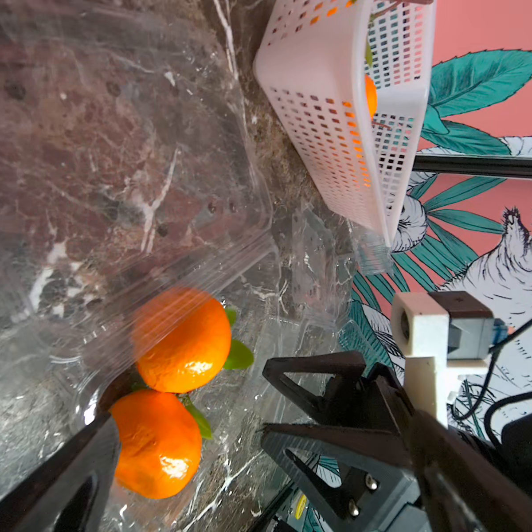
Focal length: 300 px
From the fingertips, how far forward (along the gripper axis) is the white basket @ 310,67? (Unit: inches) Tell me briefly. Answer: Close to 7.3 inches.
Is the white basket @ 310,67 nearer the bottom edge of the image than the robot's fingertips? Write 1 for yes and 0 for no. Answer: 0.
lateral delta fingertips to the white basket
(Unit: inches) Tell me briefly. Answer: Something like 1.4 inches to the right.
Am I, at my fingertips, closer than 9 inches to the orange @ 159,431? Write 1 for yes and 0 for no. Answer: 1
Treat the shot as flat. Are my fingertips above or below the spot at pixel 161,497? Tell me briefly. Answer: The fingertips appear above the spot at pixel 161,497 in the shot.
